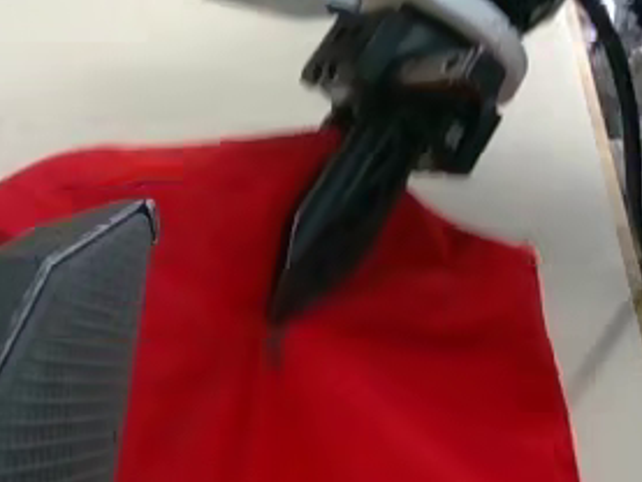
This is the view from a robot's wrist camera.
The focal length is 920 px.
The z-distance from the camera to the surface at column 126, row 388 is 9.5 cm.
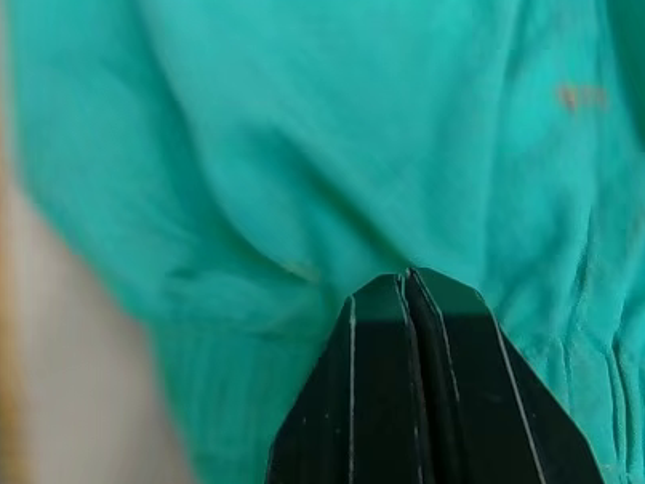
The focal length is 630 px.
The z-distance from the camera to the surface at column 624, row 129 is 11.0 cm.
